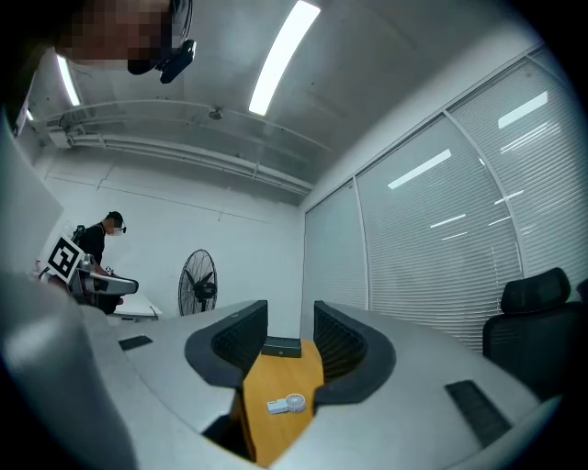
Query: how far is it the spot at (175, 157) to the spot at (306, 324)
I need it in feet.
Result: 10.6 feet
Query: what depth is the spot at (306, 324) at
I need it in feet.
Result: 5.7 feet
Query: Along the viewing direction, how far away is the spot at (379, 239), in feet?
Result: 3.6 feet
